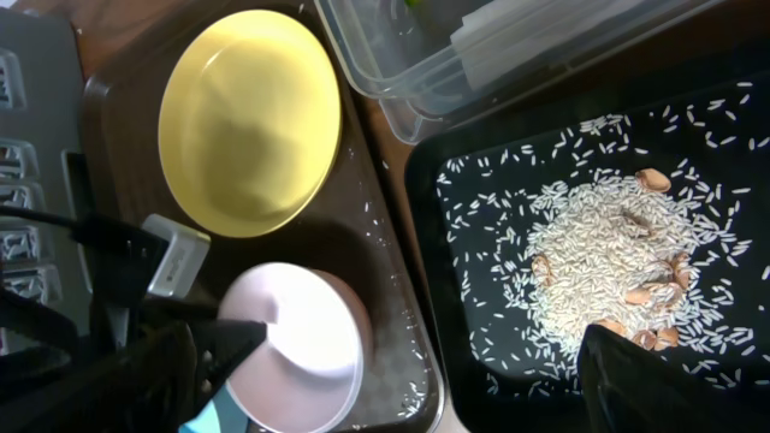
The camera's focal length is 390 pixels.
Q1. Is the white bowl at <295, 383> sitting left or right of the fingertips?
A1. Left

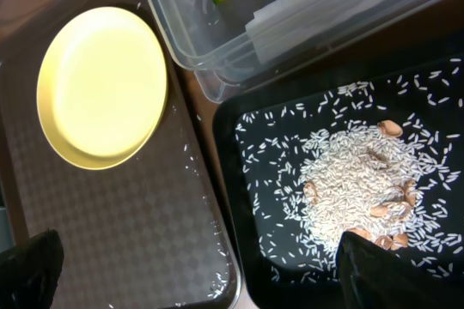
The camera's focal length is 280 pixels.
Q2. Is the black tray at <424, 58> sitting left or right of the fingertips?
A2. Right

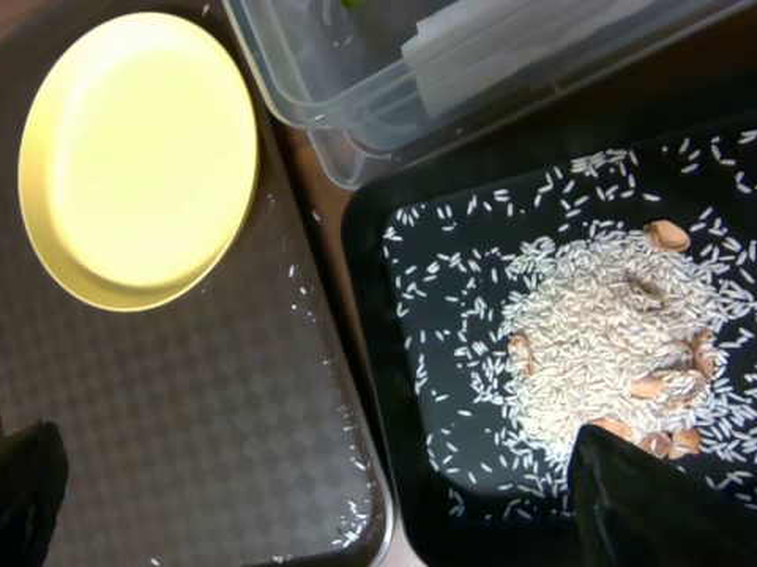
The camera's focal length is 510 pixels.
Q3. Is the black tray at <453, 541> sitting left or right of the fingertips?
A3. Right

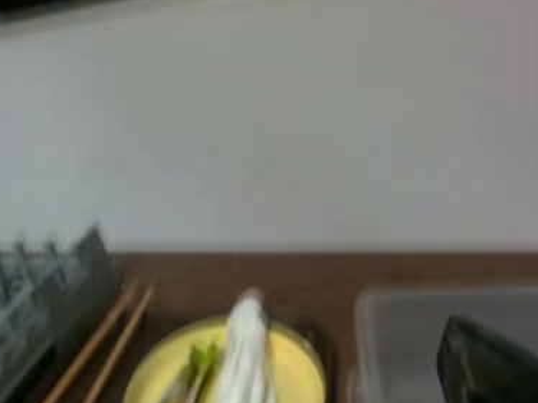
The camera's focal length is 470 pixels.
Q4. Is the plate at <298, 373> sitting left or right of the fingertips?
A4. Right

